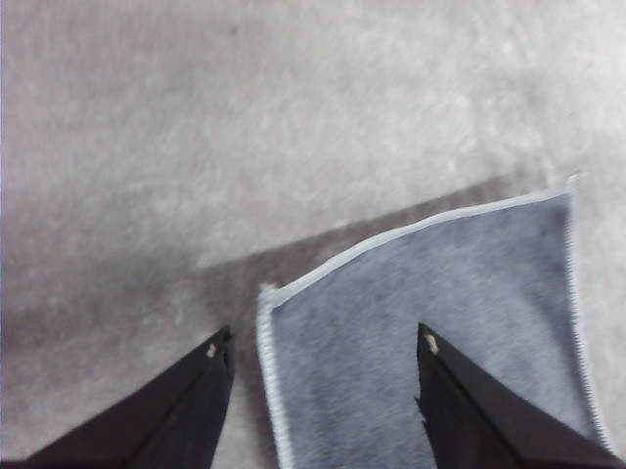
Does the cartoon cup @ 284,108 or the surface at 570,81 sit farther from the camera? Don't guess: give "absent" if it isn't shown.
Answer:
absent
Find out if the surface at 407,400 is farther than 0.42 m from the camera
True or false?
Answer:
False.
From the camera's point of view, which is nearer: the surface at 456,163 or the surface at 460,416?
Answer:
The surface at 460,416.
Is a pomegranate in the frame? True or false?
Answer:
False.
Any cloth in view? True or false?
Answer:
True.
